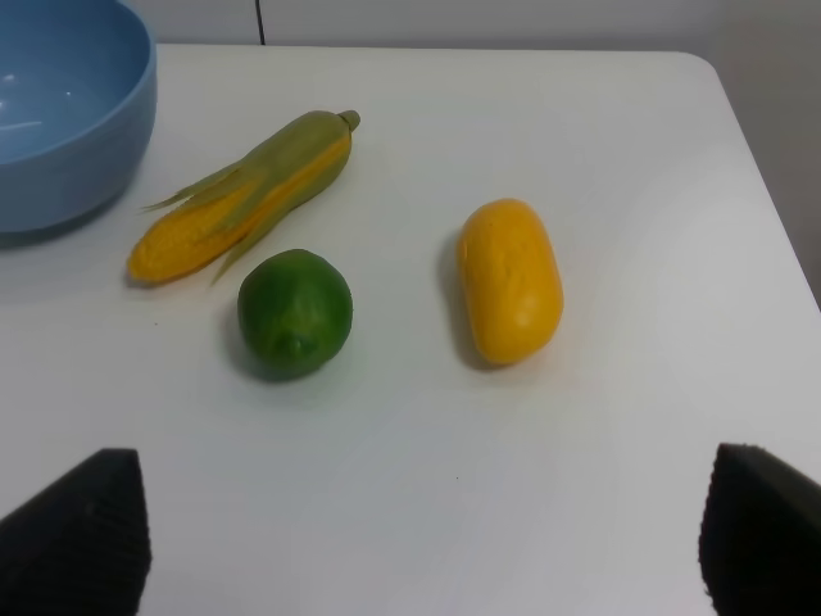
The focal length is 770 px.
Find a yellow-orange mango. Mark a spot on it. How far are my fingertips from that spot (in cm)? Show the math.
Where the fingertips would meet: pixel (437, 511), depth ≈ 12.0 cm
Yellow-orange mango: pixel (511, 281), depth ≈ 44.1 cm
Ahead = object depth - fingertip depth = 44.1 - 12.0 = 32.1 cm
Right of the fingertips ≈ 5.4 cm
Down from the fingertips ≈ -4.8 cm
Straight-line distance = sqrt(ahead^2 + right^2 + down^2) = sqrt(32.1^2 + 5.4^2 + (-4.8)^2) = 32.9 cm
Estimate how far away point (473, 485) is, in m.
0.410
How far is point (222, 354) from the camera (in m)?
0.466
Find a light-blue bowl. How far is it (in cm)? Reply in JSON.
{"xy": [59, 114], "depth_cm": 57.0}
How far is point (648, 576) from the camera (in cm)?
38.0
